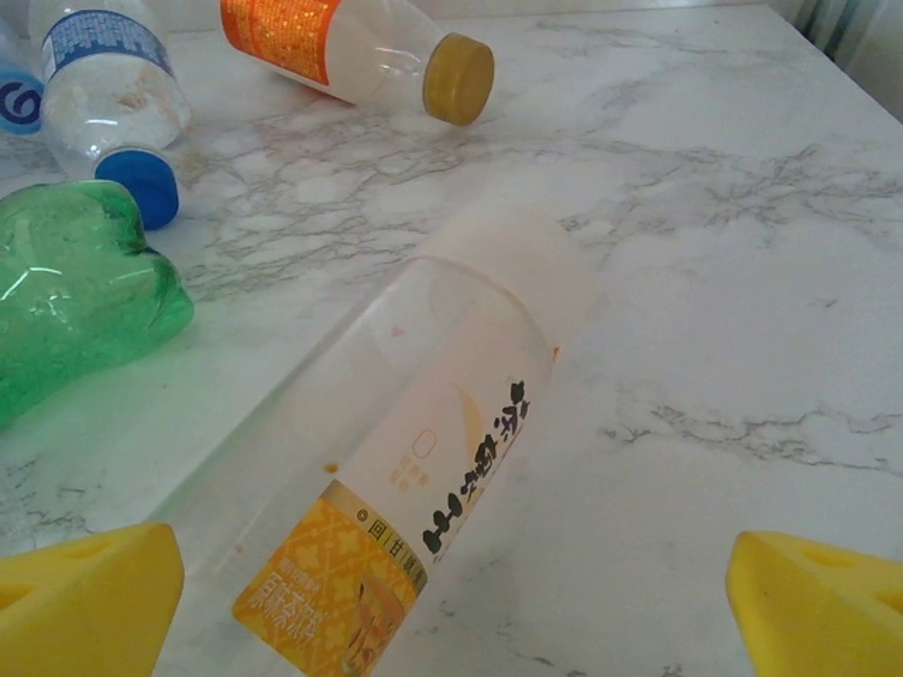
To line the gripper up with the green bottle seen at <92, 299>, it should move 0.11 meters left and 0.01 meters up.
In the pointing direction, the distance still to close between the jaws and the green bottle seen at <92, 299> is 0.08 meters.
